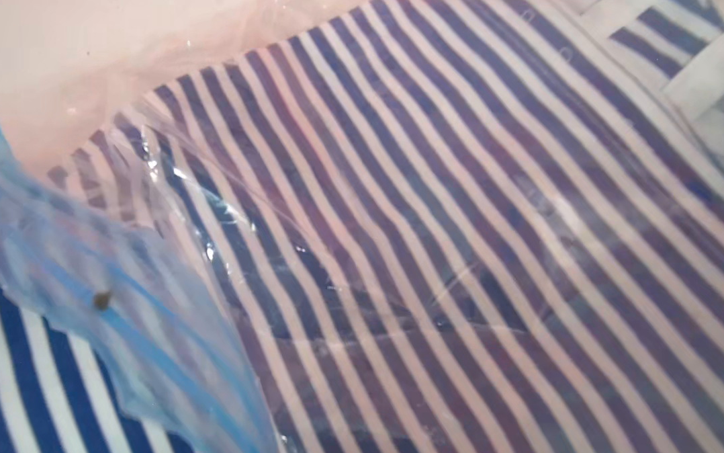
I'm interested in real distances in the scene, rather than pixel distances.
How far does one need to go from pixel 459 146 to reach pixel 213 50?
0.133 m

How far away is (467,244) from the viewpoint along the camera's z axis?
17.3cm

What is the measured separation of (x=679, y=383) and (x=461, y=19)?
0.147 m

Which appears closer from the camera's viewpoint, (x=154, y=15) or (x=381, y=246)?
(x=381, y=246)

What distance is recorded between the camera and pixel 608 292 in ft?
0.539

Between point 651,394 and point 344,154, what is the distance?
0.126 metres

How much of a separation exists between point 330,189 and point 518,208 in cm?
6.9

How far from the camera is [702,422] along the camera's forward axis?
0.153 meters

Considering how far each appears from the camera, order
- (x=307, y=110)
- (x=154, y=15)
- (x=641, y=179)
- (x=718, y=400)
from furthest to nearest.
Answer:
1. (x=154, y=15)
2. (x=307, y=110)
3. (x=641, y=179)
4. (x=718, y=400)

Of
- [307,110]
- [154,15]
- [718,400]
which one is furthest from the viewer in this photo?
[154,15]

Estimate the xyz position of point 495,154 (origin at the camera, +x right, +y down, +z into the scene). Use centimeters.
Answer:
(4.8, -2.5, 18.2)

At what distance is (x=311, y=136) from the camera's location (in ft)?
0.630

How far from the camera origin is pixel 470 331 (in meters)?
0.164

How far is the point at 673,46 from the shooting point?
0.187 m

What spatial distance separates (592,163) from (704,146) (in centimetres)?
3.2

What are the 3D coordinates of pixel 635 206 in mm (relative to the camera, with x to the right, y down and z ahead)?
(90, -6, 171)

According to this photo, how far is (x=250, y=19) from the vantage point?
22.7 centimetres

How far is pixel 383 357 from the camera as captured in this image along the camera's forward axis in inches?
6.31

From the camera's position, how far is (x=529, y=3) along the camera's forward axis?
202mm

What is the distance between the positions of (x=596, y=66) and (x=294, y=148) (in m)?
0.118

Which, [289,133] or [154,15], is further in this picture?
[154,15]

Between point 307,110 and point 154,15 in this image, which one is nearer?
point 307,110

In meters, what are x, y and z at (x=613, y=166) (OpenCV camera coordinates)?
(0.086, -0.020, 0.177)
